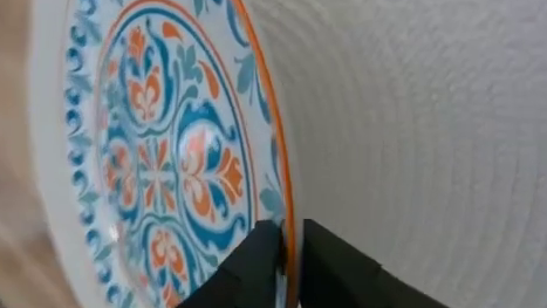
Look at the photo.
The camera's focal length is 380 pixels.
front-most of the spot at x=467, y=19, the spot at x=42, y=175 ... The spot at x=467, y=19
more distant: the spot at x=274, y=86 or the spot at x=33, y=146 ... The spot at x=33, y=146
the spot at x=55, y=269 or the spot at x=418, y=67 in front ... The spot at x=418, y=67
